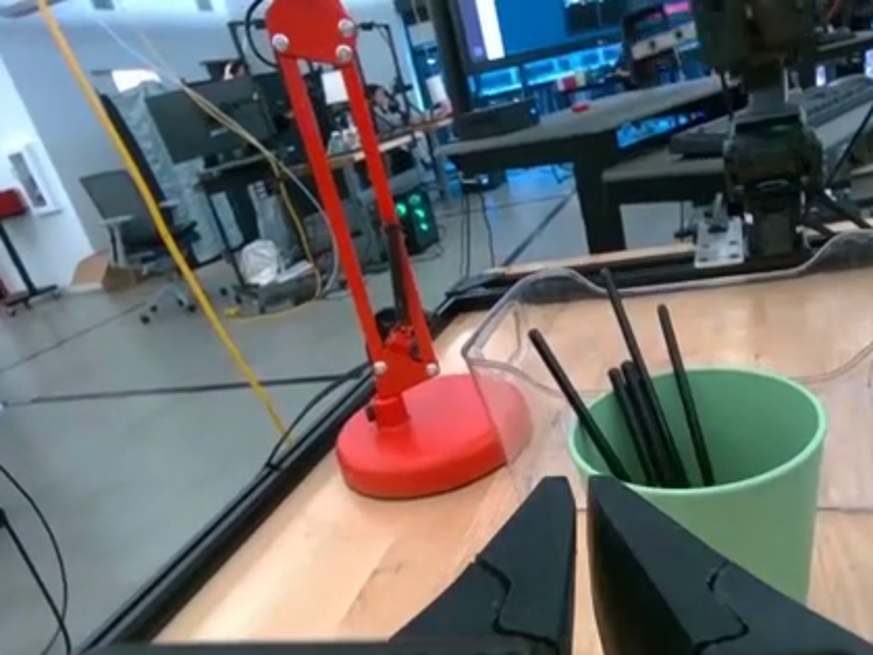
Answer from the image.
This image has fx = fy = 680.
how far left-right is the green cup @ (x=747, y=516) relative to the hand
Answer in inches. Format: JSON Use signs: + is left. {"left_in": -2.5}
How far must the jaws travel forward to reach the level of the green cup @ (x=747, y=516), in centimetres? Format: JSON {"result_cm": 8.7}
